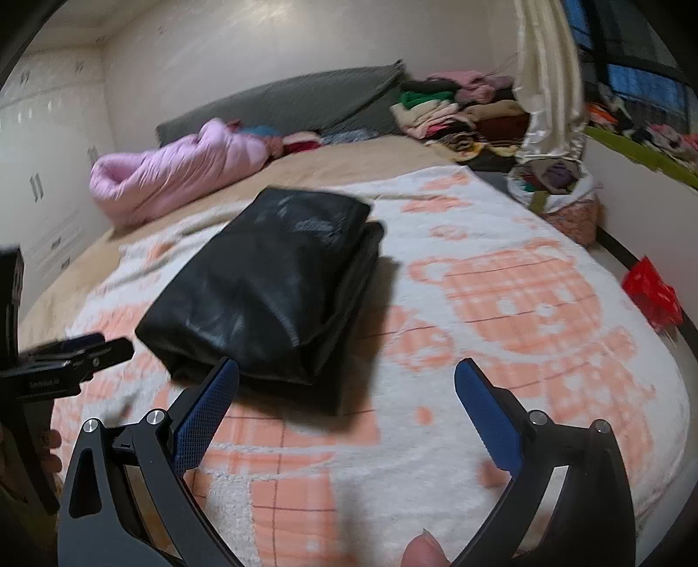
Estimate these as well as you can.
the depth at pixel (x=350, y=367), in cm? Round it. about 22 centimeters
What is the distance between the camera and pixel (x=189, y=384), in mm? about 231 millimeters
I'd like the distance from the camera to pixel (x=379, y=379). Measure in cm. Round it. about 21 centimeters
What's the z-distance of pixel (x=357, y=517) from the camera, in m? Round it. about 0.12 meters
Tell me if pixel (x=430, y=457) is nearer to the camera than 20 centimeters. yes
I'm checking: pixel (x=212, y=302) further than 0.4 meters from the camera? no
